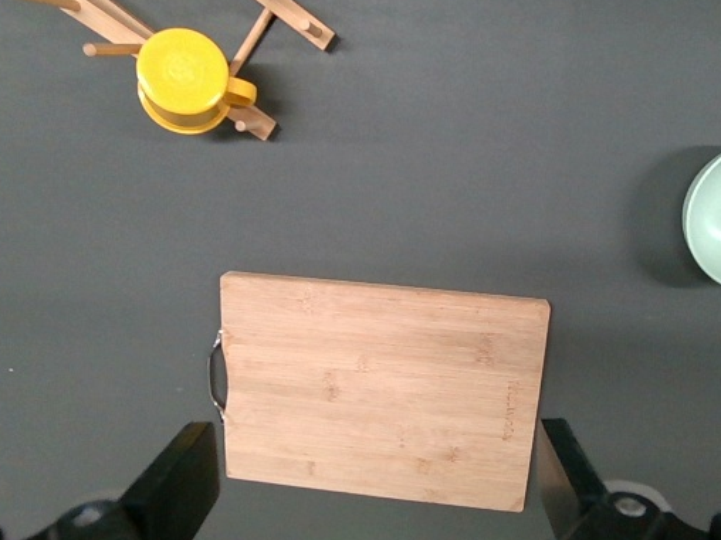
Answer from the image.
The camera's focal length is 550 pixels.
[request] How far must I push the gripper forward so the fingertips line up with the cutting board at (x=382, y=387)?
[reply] 39.4 cm
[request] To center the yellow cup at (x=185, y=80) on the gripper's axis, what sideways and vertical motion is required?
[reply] 16.7 cm to the left / 16.9 cm up
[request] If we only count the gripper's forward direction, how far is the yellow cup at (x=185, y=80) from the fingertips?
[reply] 27.4 cm
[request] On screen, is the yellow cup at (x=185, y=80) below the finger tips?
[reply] no
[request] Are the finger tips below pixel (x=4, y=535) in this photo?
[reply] no
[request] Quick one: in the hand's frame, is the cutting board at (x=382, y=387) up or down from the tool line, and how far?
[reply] 11.7 cm down
